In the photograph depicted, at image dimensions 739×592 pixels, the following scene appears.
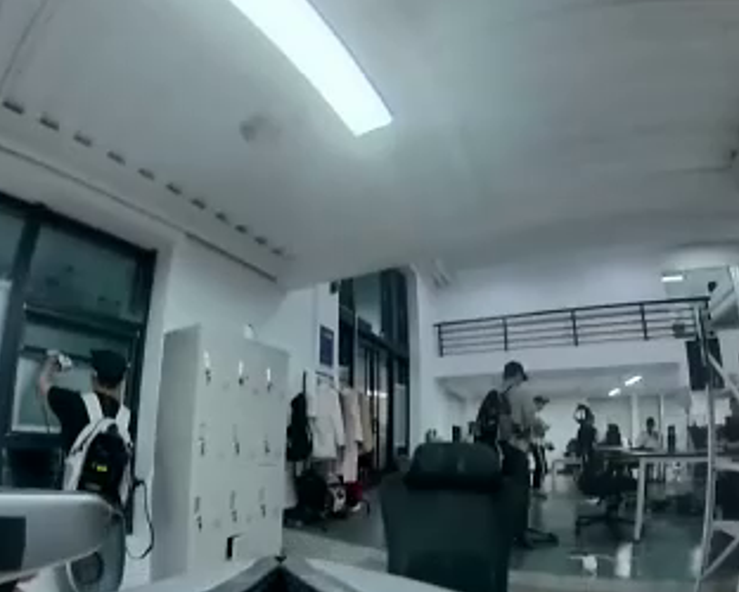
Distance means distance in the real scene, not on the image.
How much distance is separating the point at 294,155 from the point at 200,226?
36.72 inches

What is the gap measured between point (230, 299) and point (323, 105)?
1.635 metres

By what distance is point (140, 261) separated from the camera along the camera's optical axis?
7.943ft

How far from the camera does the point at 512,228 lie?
256.2cm

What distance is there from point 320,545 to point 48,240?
3.025m

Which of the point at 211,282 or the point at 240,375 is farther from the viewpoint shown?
the point at 211,282

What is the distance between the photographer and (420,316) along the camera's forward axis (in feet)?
17.833

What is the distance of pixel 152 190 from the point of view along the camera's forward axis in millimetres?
2173

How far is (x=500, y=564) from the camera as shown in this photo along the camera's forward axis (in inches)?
39.04

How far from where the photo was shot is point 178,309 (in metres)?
2.265

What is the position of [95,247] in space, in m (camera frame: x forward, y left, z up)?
(2.118, 1.887, 0.441)

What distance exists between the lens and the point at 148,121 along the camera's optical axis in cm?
173.2

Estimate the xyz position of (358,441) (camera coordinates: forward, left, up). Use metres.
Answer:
(3.353, 0.069, -1.421)

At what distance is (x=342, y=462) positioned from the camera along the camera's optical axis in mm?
3214

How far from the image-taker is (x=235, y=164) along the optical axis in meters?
2.178

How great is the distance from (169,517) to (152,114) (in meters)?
2.296

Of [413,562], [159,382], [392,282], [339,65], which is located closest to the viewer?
[413,562]

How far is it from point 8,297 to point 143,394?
1.069 meters

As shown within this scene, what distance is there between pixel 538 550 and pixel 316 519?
6.423 feet

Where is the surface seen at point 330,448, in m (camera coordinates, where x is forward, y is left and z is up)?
(3.010, 0.318, -1.361)

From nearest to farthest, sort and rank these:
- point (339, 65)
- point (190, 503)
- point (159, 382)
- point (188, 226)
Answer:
point (339, 65)
point (190, 503)
point (159, 382)
point (188, 226)

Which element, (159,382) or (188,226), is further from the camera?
(188,226)

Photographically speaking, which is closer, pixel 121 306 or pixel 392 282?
pixel 121 306
